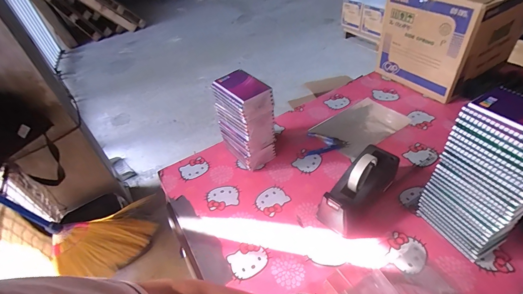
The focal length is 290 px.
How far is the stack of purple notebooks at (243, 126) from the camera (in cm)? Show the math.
Endpoints: (237, 69), (257, 169)
Actual span ≈ 26.3 cm
Span in pixels = sqrt((257 - 237)^2 + (169 - 69)^2) = 102 px
Distance = focal length * actual span / span in pixels = 290 * 26.3 / 102 = 74.8 cm
